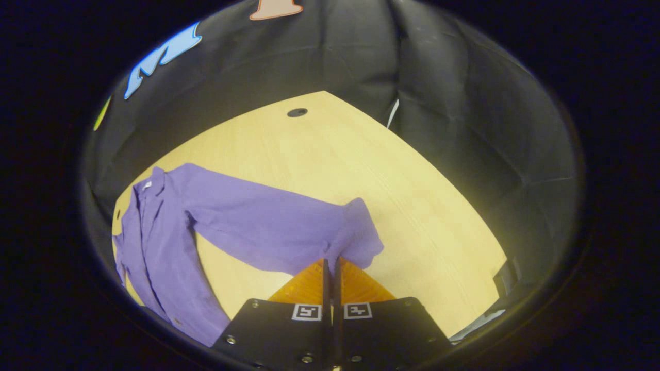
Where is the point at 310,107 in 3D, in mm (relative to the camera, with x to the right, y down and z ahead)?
(-55, -270, 422)

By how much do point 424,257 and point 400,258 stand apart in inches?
1.31

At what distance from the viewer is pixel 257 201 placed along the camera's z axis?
22.7 cm

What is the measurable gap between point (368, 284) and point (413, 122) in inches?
24.40

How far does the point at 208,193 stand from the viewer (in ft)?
0.80

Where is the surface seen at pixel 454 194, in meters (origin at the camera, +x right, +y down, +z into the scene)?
(0.207, 0.008, 0.218)

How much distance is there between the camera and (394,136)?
1.020 feet

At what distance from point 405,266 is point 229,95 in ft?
2.15

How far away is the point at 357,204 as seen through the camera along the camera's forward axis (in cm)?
21.8

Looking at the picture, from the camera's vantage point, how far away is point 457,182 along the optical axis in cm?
47.4

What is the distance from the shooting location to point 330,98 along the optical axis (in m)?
0.46

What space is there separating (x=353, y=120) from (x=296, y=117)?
0.15m

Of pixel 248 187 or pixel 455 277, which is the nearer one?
pixel 455 277

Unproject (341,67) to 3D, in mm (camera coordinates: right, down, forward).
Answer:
(42, -502, 437)

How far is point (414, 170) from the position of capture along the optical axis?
0.25 metres

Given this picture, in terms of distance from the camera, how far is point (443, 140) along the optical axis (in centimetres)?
44.6

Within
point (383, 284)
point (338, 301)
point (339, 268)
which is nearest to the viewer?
point (338, 301)

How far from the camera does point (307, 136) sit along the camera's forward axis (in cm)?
32.8

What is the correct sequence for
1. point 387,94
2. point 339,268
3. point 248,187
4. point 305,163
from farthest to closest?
1. point 387,94
2. point 305,163
3. point 248,187
4. point 339,268

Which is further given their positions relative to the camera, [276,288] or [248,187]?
[248,187]

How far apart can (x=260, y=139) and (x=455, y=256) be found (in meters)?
0.45

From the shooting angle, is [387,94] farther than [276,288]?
Yes

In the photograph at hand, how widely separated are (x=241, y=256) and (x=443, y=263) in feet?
0.87
